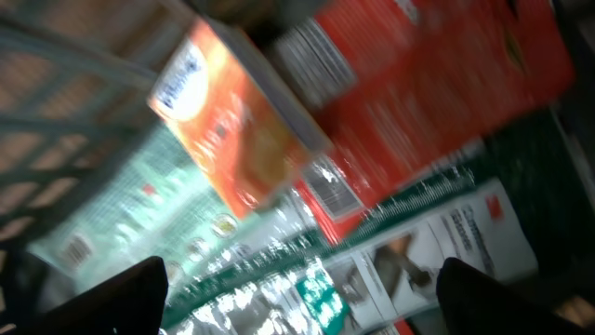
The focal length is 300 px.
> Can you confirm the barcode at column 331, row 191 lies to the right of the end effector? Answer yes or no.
Yes
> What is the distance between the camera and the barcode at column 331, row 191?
15.4 centimeters
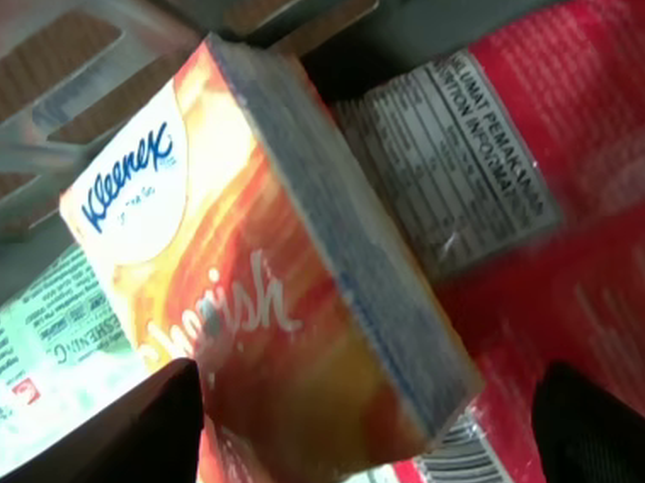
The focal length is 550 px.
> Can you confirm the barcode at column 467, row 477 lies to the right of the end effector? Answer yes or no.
Yes
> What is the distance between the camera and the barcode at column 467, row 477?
11.6 centimeters
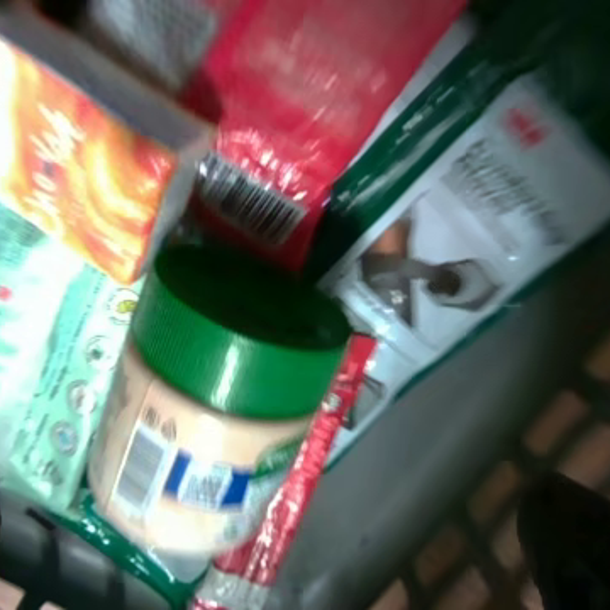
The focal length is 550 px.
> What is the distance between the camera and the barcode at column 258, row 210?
18.2 centimeters
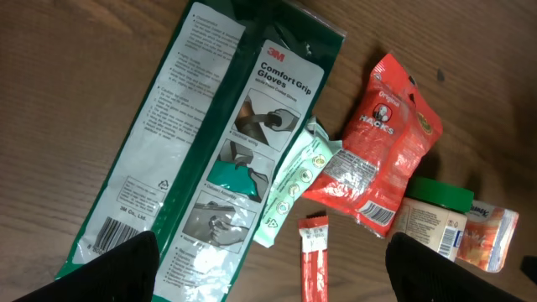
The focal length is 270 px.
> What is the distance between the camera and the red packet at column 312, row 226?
28.4 centimeters
